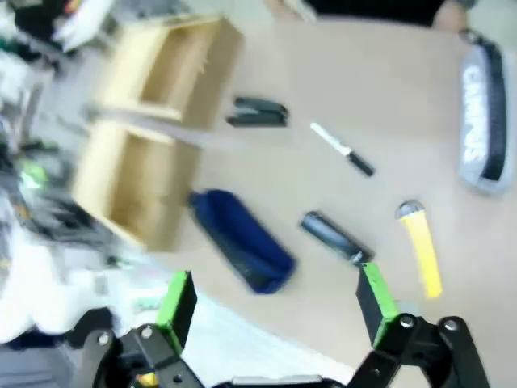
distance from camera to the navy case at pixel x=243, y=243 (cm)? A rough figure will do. 46
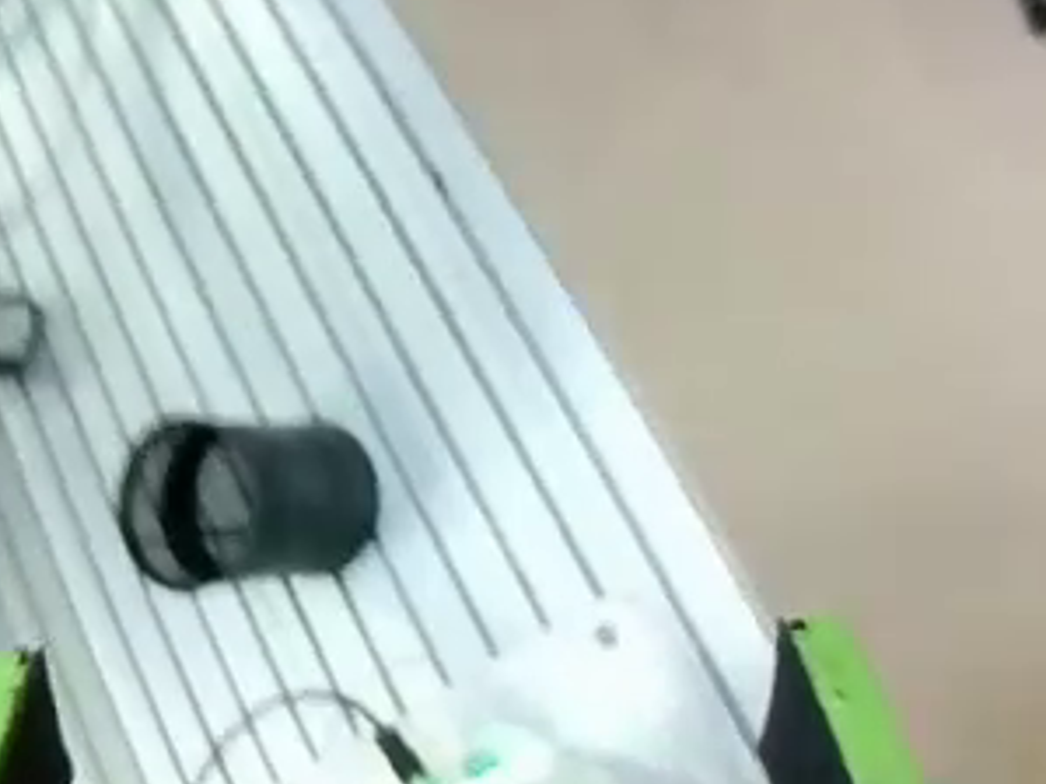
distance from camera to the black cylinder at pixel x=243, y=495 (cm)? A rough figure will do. 57
